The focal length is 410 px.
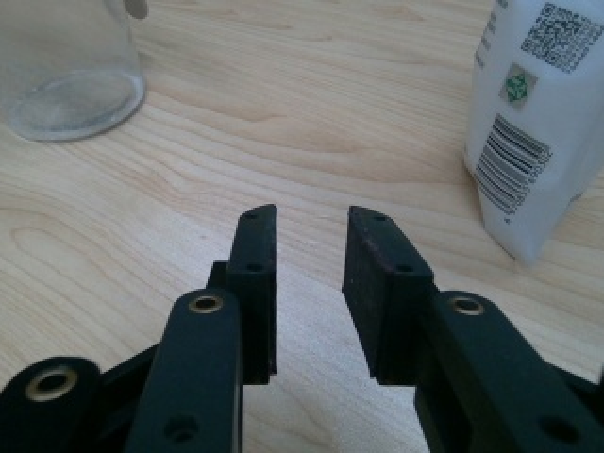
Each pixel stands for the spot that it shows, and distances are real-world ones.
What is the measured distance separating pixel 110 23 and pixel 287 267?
5.71 inches

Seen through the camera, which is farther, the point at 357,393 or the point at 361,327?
the point at 357,393

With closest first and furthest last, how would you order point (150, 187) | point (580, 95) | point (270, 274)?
point (270, 274), point (580, 95), point (150, 187)

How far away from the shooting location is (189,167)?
19.6cm

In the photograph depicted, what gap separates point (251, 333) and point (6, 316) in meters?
0.117

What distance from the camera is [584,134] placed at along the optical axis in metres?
0.131

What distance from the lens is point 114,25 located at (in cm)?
19.2

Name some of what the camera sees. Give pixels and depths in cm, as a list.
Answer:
- pouch [555, 114]: 13.6 cm
- jar [50, 65]: 18.6 cm

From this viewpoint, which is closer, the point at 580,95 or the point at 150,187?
the point at 580,95

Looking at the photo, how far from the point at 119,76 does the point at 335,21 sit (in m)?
0.167

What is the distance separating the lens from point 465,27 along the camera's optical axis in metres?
0.302

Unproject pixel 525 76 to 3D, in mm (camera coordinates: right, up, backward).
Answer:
(75, 51, -142)

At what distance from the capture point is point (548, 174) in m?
0.144

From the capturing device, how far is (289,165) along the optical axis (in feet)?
0.656

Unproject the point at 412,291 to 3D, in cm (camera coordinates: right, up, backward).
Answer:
(2.0, -1.2, -7.7)

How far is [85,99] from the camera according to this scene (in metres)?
0.204

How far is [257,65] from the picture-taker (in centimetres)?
25.9

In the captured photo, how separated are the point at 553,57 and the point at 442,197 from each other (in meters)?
0.072
